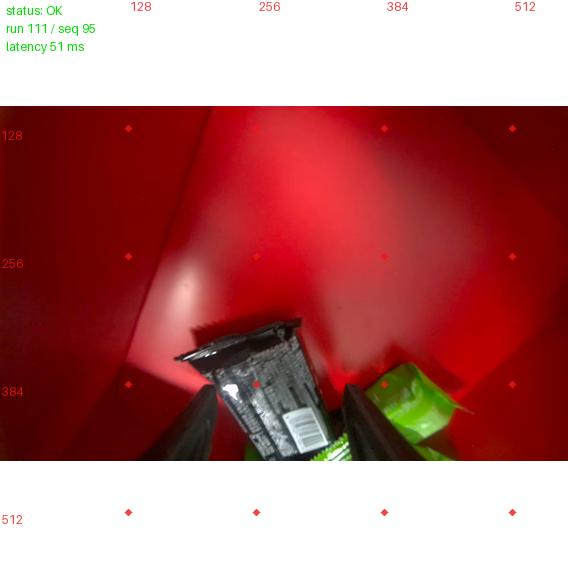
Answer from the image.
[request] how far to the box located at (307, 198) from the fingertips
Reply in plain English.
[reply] It's 8.2 centimetres.
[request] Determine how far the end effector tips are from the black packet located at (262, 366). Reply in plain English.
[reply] That's about 2.4 centimetres.
